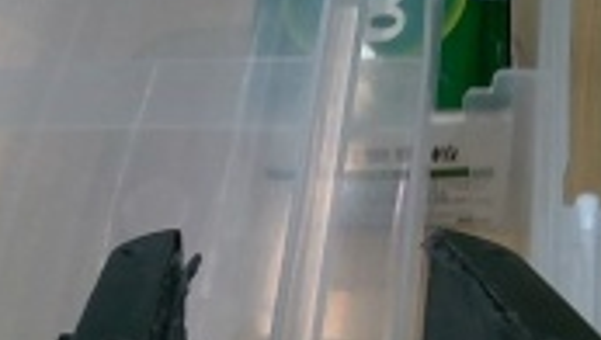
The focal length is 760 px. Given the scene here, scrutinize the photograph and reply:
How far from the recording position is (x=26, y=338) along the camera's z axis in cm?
29.4

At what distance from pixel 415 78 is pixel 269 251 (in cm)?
9.8

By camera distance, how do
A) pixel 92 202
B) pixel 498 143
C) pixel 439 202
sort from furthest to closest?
pixel 92 202
pixel 439 202
pixel 498 143

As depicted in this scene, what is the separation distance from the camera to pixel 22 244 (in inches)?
12.43

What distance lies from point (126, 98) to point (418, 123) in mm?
166

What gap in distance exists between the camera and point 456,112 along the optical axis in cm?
21.0

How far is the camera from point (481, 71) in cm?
21.5

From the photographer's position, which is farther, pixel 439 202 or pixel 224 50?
pixel 224 50

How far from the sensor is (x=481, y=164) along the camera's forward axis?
228mm

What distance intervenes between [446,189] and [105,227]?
0.144 meters

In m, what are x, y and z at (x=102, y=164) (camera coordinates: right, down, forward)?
(-0.087, -0.002, 0.324)

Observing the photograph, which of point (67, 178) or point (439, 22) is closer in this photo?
point (439, 22)

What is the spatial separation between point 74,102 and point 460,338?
0.285 m

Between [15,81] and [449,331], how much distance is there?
1.030 ft

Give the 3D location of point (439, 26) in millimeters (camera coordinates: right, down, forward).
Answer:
(38, -40, 223)

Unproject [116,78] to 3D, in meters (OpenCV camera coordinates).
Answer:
(-0.084, -0.042, 0.343)

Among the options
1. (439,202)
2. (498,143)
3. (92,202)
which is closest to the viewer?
(498,143)

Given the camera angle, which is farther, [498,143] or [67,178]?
[67,178]

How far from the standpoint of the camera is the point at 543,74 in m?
0.188

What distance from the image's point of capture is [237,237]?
0.292 meters

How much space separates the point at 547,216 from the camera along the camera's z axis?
0.169m

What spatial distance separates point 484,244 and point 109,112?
0.264m

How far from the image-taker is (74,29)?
1.193 ft
